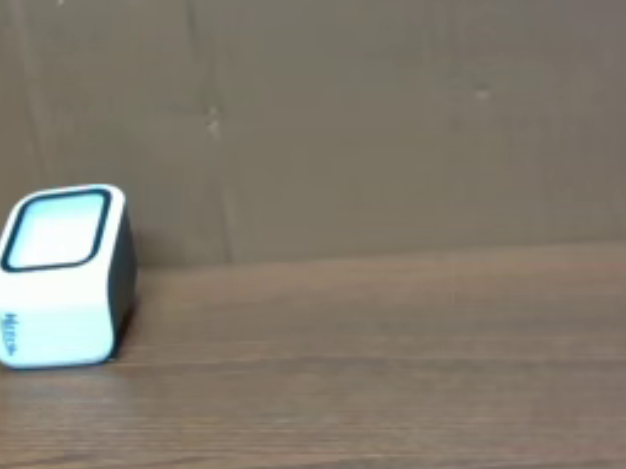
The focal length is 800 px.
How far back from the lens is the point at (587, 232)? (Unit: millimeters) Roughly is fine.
607 millimeters

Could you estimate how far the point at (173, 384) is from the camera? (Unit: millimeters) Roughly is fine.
480 millimeters

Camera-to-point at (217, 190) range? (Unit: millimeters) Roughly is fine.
629 millimeters

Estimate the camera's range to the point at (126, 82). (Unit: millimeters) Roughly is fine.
604 millimeters

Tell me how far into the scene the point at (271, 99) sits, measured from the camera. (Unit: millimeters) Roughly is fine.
597 millimeters

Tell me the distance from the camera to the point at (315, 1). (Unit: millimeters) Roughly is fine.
568 millimeters

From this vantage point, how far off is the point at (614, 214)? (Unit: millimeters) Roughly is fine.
600 millimeters

